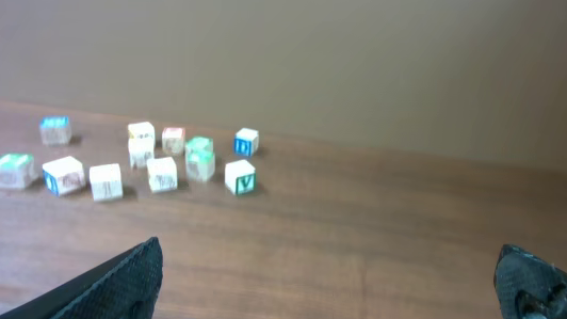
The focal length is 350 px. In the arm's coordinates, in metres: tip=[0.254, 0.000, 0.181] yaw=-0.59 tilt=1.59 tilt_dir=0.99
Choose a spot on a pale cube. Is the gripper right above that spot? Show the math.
Pale cube: at (63, 171)
Spot straight below the gripper: below the picture
Offset right in the picture ≈ -0.288 m
Offset up in the picture ≈ 0.269 m
Picture right, in the arm's axes = (cos(yaw), sin(yaw)) = (cos(-0.59), sin(-0.59)) = (0.831, -0.556)
Picture up, in the arm's axes = (-sin(yaw), cos(yaw)) = (0.556, 0.831)
Move = offset right · picture right + offset up · picture up = -0.288 · (0.831, -0.556) + 0.269 · (0.556, 0.831) = (-0.090, 0.384) m
Goal = tip + move = (0.254, 0.000) + (-0.090, 0.384) = (0.164, 0.384) m
Distance to move = √((-0.090)² + 0.384²) = 0.394 m
Lined up (within 0.02 m)? 0.394 ≥ 0.02, so no
